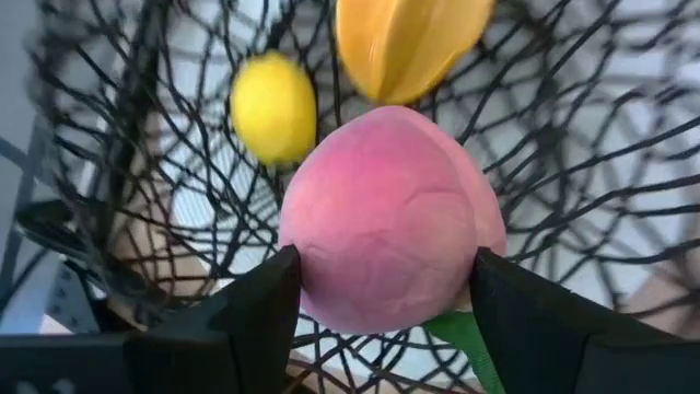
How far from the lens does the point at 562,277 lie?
0.246 metres

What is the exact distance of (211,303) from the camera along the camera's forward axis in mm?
68

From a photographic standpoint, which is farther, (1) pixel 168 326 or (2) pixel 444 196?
(2) pixel 444 196

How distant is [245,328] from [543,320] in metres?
0.058

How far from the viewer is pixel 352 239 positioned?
0.096 m

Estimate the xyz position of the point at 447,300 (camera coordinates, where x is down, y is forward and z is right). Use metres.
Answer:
(0.028, 0.099, 0.027)

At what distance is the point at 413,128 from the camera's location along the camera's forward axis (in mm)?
110

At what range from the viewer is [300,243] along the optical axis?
0.334 ft

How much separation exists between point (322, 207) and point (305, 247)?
0.041ft

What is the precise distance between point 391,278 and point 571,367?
45 mm

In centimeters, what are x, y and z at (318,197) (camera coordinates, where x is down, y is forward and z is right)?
(-0.1, 10.2, -1.0)

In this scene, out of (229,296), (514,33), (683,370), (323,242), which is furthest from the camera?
(514,33)

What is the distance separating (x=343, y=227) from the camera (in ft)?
0.316

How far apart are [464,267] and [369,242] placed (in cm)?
2.7

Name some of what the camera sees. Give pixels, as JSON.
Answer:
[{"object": "lemon", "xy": [273, 107]}]

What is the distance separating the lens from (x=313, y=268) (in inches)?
3.90

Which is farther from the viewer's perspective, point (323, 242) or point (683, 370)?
point (323, 242)

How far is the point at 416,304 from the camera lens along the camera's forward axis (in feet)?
0.322
